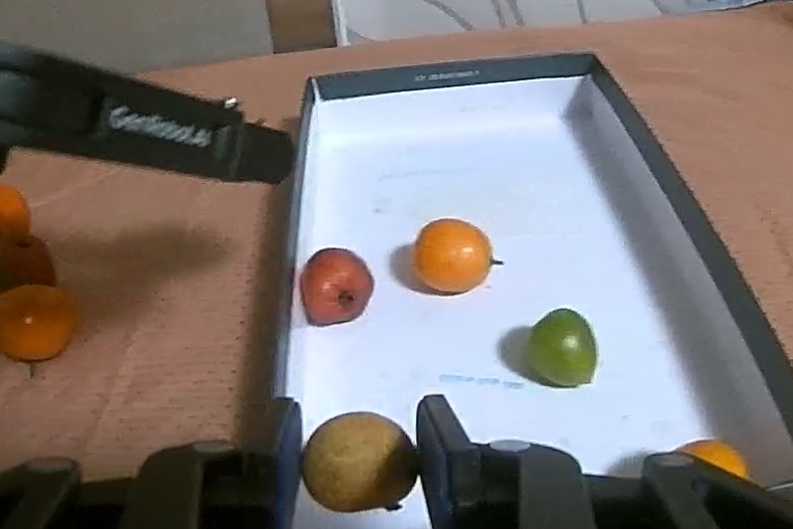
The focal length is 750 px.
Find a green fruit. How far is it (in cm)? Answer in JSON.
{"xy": [562, 351], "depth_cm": 26.6}
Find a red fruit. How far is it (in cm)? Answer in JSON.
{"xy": [333, 283], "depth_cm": 30.4}
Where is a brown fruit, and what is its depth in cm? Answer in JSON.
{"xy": [361, 465], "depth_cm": 12.7}
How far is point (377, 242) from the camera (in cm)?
36.3
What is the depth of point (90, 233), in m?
0.403
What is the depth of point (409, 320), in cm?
31.7
